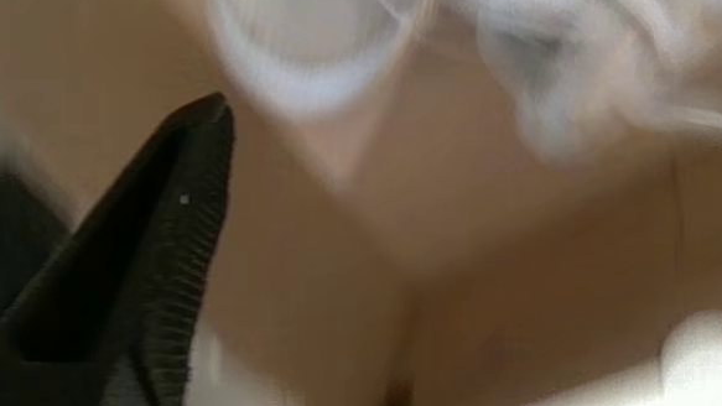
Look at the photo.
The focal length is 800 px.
Operator: Which sits closer to the camera, pixel (271, 42) or pixel (701, 68), in this frame? Answer in JSON.
Robot: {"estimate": "pixel (701, 68)"}
Operator: I want to know how far pixel (249, 217) is from the camera. I need it in centimeters. Answer in JSON.
Robot: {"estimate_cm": 37.8}
Operator: What depth does the camera see pixel (384, 63) at? I need it in centimeters. Answer in JSON.
Robot: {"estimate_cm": 37.0}
Operator: Give me the depth of pixel (426, 48). I need it in centimeters. Answer in JSON.
Robot: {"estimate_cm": 35.9}
Operator: Tell me the distance from the camera to pixel (141, 104). I need it in centimeters. Answer in JSON.
Robot: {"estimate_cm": 35.2}
Operator: Tell me how far into the scene pixel (649, 154) sits, measured from the camera. I need it in centimeters. Answer in JSON.
Robot: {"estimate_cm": 34.8}
